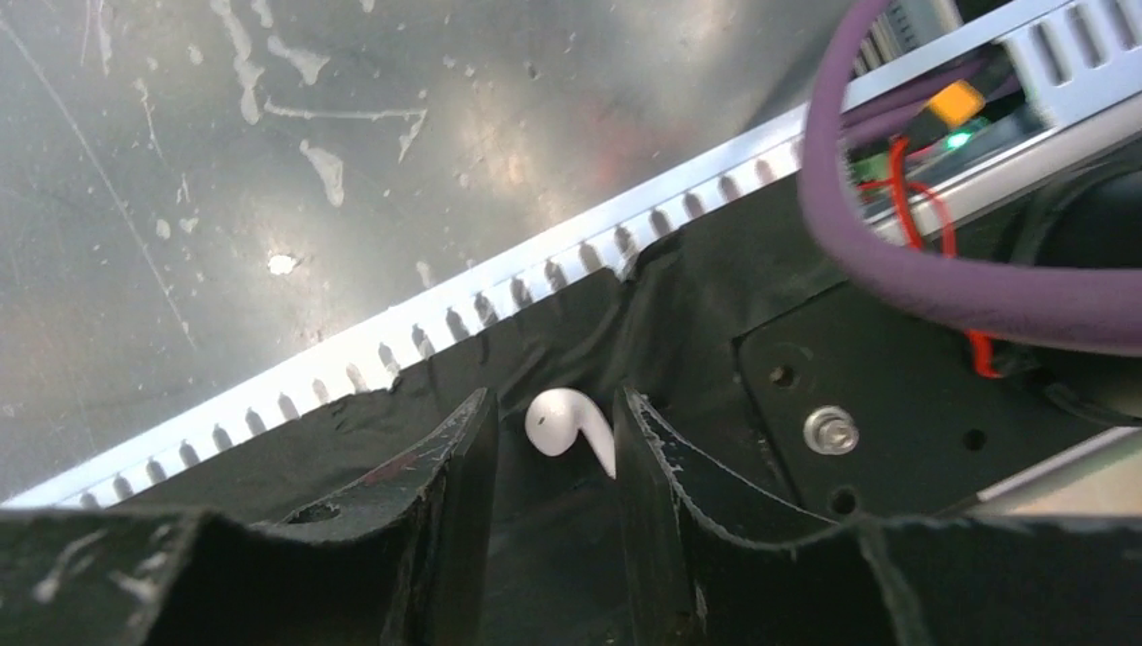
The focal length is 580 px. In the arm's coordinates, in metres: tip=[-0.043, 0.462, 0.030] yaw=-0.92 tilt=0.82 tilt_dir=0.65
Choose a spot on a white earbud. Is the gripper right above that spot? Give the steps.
White earbud: at (564, 416)
Where the gripper would land: (556, 401)
Error right in the image ~ 0.003 m
Error up in the image ~ -0.005 m
Image right, in the arm's axes = (cos(yaw), sin(yaw)) = (cos(-0.92), sin(-0.92)) = (0.606, -0.796)
Image up, in the arm's axes = (-sin(yaw), cos(yaw)) = (0.796, 0.606)
Move = error right * image right + error up * image up = 0.003 * (0.606, -0.796) + (-0.005) * (0.796, 0.606) = (-0.002, -0.005) m
Goal = tip + move = (-0.043, 0.462) + (-0.002, -0.005) = (-0.045, 0.457) m
Length of the move = sqrt((-0.002)**2 + (-0.005)**2) = 0.005 m
Lined up (within 0.02 m)? 0.005 < 0.02, so yes
